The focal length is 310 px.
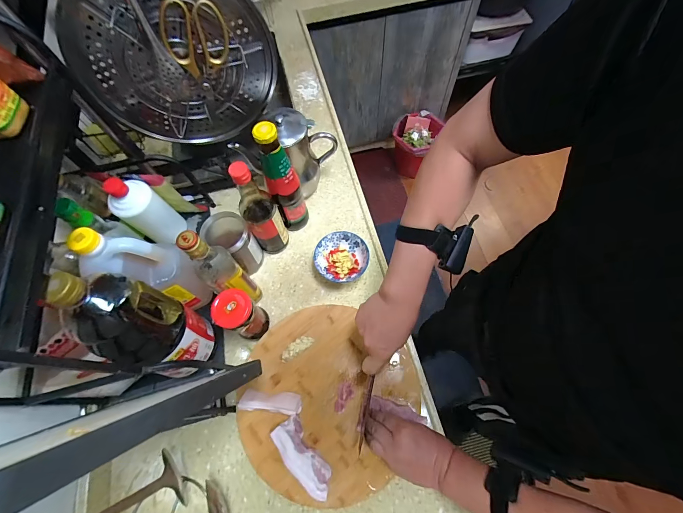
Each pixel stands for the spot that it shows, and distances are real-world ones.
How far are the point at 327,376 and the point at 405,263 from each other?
27.4cm

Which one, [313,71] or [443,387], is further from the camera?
[443,387]

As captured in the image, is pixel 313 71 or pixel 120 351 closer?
pixel 120 351

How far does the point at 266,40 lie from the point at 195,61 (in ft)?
0.403

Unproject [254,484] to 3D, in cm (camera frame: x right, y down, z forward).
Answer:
(-14.6, 38.2, 52.0)

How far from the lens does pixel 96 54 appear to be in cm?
46.1

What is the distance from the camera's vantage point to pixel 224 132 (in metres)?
0.647

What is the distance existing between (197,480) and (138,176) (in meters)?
0.540

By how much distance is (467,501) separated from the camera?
0.396 meters

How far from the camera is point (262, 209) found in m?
0.574

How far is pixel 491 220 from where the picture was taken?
1631 millimetres

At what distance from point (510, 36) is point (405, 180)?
80.2 cm

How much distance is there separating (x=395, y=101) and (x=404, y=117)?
0.293 ft

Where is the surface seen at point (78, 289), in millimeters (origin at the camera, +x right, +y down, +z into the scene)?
(-291, 37, 343)

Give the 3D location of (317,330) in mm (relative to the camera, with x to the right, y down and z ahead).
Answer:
(-47, 143, 606)

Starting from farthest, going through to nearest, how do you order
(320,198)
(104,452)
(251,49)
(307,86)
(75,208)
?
(307,86) → (320,198) → (251,49) → (75,208) → (104,452)

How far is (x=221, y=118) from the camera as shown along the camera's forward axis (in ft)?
2.037

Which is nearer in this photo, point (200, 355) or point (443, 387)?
point (200, 355)

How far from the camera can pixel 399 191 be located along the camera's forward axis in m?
1.775

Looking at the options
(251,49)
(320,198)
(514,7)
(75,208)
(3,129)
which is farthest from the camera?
(514,7)

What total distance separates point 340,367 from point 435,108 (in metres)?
1.496

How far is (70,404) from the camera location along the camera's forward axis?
48.6cm

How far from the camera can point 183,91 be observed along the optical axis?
514mm
